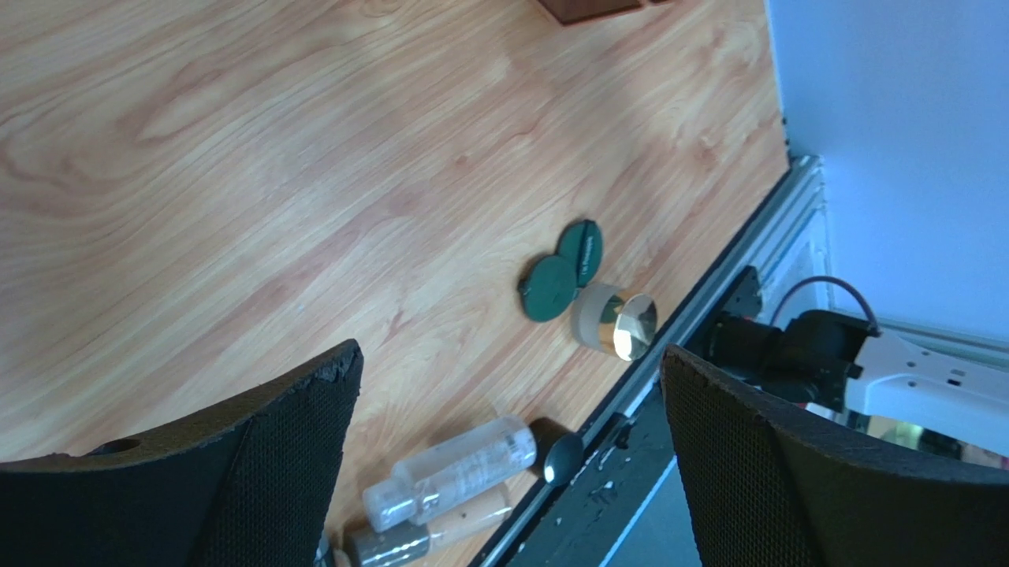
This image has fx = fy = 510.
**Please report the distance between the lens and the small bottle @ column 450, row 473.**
~32.0 centimeters

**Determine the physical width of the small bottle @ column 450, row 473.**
~3.9 centimeters

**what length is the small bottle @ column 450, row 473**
~11.9 centimeters

